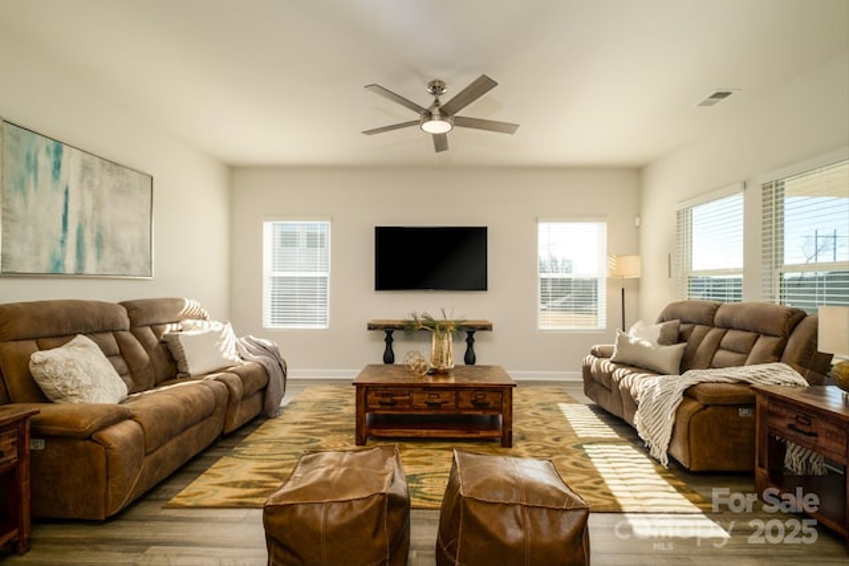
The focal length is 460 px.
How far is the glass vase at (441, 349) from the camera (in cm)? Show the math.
Opposite edges: (440, 330), (442, 373)
Real size ~ 35.3 cm
Size in pixels = sqrt((442 - 440)**2 + (373 - 330)**2) = 43 px
Depth = focal length * real size / size in pixels = 460 * 35.3 / 43 = 377.6 cm
